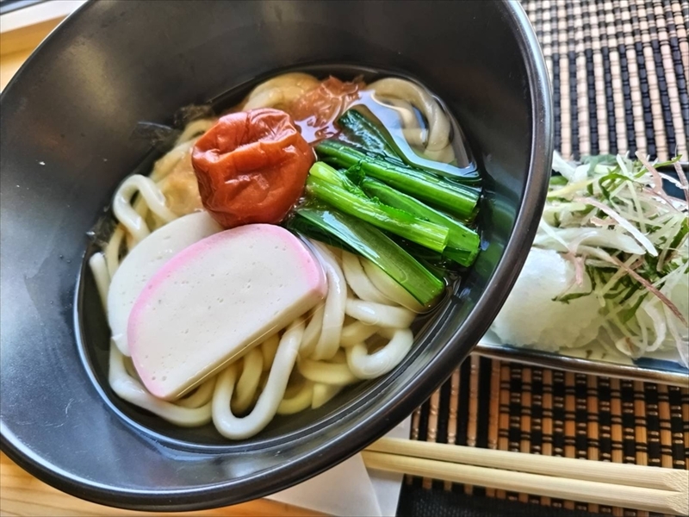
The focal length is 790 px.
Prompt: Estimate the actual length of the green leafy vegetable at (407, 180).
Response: 47 millimetres

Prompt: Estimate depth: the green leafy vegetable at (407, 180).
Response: 216 millimetres

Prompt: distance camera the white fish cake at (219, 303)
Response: 209 millimetres

